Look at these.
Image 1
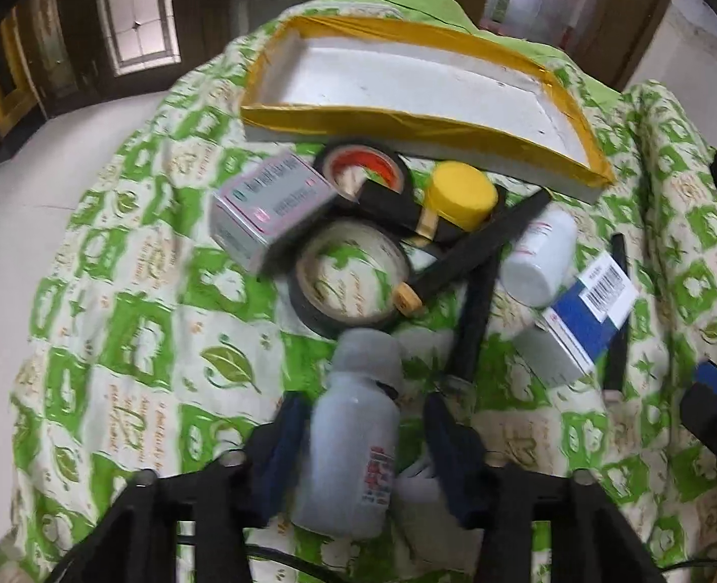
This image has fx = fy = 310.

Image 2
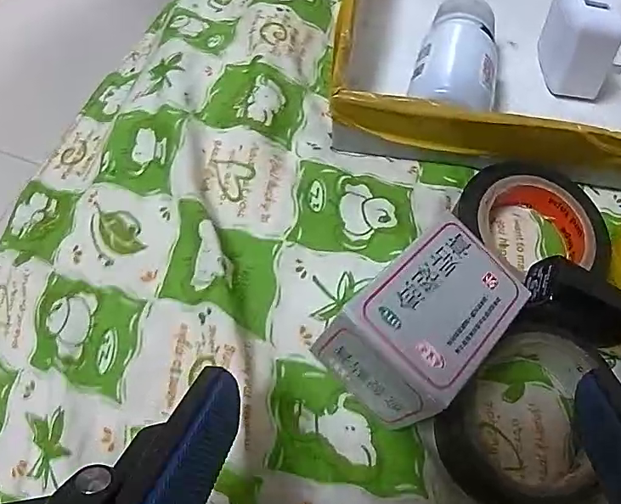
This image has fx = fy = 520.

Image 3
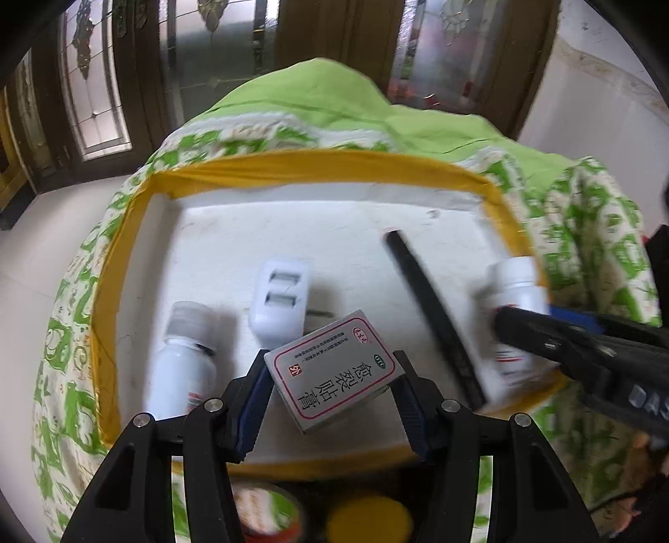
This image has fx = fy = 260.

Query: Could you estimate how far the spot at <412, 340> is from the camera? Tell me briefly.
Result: Roughly 15.7 centimetres.
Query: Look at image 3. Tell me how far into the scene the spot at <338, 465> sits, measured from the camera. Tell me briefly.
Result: Depth: 9.1 centimetres.
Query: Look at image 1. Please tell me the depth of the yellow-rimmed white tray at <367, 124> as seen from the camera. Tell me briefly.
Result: About 17.3 centimetres from the camera.
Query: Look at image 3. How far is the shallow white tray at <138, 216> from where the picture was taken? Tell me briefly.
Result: 13.5 centimetres.
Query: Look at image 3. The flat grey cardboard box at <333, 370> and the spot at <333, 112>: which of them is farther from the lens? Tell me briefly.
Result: The spot at <333, 112> is further away.
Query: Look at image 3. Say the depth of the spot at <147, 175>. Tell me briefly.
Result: The camera is 20.0 centimetres from the spot at <147, 175>.
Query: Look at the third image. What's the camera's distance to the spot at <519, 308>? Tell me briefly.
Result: I'd say 10.9 centimetres.
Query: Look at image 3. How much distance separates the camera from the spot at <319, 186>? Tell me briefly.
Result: Approximately 19.0 centimetres.
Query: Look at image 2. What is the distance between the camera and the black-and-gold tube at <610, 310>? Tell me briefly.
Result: Estimated at 14.2 centimetres.
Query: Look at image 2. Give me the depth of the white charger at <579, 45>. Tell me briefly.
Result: It's 18.9 centimetres away.
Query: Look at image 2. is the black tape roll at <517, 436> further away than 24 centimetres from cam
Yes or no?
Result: No.
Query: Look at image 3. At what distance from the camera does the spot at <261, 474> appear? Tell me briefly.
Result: About 8.4 centimetres from the camera.
